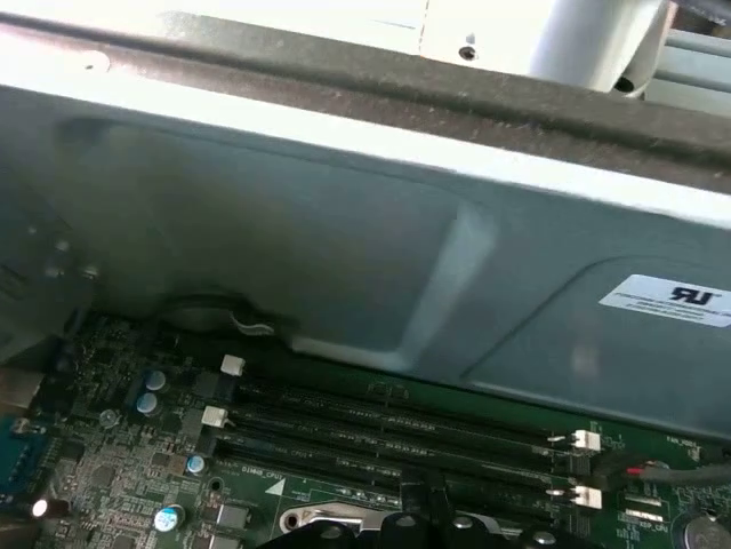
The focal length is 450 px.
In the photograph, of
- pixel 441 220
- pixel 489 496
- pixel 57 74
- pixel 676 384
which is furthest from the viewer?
pixel 489 496

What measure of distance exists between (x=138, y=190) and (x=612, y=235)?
10.3 cm

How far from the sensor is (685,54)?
33.0cm

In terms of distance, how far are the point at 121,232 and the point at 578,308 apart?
12.6 centimetres

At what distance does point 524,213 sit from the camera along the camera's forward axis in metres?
0.082

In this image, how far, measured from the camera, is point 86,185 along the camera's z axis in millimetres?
108

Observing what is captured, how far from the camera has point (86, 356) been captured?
191 mm

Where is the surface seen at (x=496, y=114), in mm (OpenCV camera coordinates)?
(18, -23, 62)

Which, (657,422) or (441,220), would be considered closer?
(441,220)

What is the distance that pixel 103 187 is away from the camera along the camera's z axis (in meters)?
0.107

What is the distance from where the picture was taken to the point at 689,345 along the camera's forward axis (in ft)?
0.394

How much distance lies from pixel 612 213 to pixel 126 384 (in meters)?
0.192

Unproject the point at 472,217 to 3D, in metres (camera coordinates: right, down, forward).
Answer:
(0.021, -0.013, 0.091)

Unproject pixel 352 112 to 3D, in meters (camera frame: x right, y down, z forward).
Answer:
(-0.002, -0.023, 0.062)

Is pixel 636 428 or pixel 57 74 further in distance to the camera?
pixel 636 428

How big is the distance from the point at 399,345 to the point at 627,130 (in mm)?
125

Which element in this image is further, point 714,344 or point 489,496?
point 489,496

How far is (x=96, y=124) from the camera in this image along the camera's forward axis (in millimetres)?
86

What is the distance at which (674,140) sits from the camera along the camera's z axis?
0.202 feet

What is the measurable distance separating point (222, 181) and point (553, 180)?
0.226 ft

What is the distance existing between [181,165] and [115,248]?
59 millimetres

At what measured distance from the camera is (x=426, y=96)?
0.062 m

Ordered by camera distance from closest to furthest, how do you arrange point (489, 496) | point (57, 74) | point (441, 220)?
point (57, 74) → point (441, 220) → point (489, 496)
